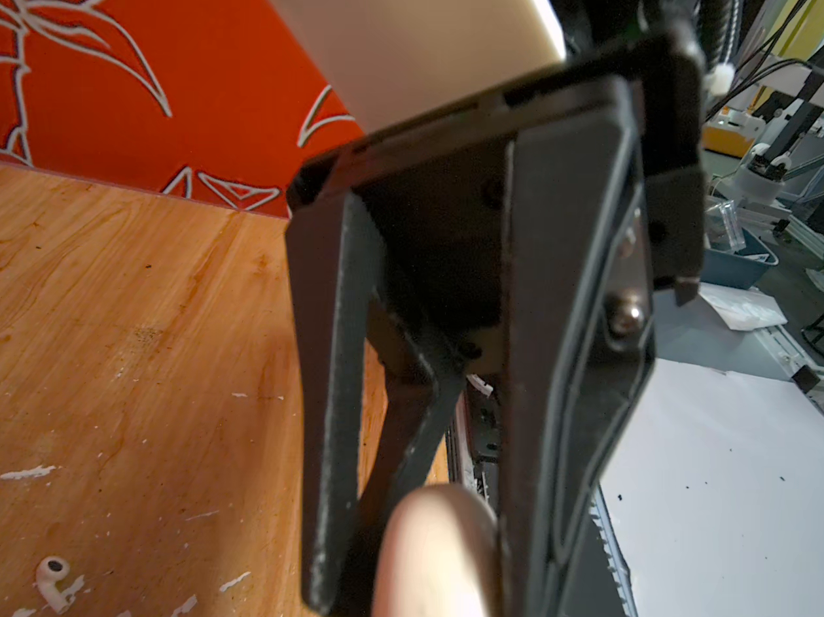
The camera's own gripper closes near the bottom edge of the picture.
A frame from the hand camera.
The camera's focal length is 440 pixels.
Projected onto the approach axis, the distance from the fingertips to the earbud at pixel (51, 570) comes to 11 cm.
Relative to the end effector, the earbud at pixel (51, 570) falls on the left.
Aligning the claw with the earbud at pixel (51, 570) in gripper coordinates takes 22 cm left and 12 cm down.
